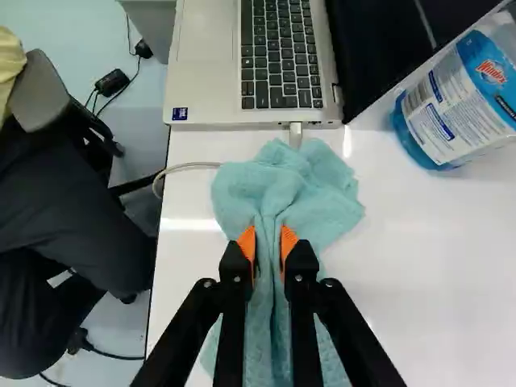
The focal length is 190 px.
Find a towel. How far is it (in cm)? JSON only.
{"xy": [303, 189], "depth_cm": 19.4}
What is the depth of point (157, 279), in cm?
20.3
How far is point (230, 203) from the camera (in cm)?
19.0
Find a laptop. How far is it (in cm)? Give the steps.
Pixel: (251, 62)
Endpoints: (168, 64), (334, 64)
Size in pixels = 334 − 168 = 166 px
Physical size ≈ 22.1 cm
Distance from the camera = focal length × physical size ÷ size in pixels = 190 × 22.1 ÷ 166 = 25.3 cm
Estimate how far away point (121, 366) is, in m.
0.823
